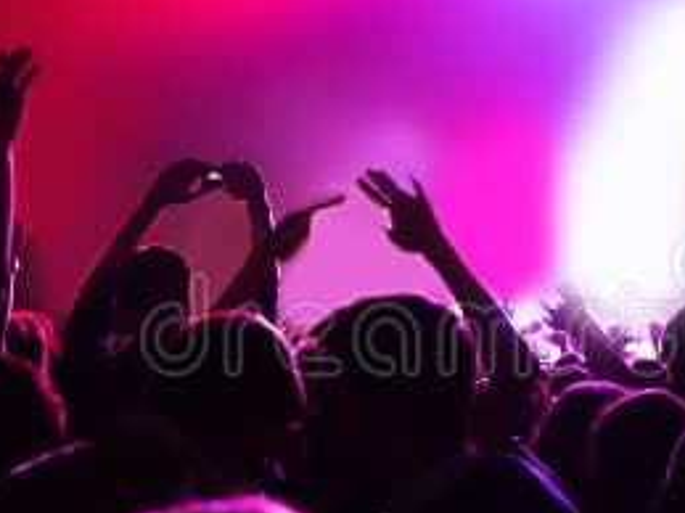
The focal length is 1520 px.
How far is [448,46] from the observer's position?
13.1m

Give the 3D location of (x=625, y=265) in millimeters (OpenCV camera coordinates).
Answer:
(2428, 77, 12867)

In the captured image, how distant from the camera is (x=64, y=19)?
1125cm

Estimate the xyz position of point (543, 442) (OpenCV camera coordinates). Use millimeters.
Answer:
(535, 497, 4002)

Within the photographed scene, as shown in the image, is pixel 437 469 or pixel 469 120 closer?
pixel 437 469

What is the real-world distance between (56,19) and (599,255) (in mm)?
4909

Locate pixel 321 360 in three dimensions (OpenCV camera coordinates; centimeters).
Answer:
(-3, 18, 262)

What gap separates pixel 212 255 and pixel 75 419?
8051mm

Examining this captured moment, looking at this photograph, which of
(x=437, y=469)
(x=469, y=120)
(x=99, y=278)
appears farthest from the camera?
(x=469, y=120)

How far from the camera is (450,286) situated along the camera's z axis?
3.68m

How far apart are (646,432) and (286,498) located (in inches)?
31.1

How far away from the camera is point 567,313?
4.86m

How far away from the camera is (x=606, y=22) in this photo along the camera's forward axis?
13.6m

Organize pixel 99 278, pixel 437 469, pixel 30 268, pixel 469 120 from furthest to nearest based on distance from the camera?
1. pixel 469 120
2. pixel 30 268
3. pixel 99 278
4. pixel 437 469

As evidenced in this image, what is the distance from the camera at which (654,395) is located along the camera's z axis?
10.4ft

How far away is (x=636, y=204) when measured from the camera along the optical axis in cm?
1373

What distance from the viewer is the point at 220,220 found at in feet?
39.5

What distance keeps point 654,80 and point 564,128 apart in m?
1.08

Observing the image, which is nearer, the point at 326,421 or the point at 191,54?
the point at 326,421

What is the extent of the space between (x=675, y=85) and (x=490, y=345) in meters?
11.0

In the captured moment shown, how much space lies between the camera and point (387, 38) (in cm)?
1288

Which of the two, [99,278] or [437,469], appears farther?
[99,278]

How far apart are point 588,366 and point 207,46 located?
7.40 m
